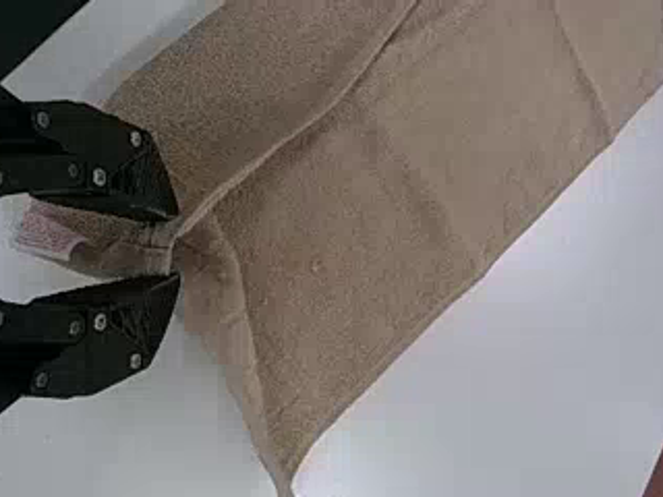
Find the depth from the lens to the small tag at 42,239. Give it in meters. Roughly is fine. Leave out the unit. 0.21
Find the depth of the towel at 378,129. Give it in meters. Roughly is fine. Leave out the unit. 0.30
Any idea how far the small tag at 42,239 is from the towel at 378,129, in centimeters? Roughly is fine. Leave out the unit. 20
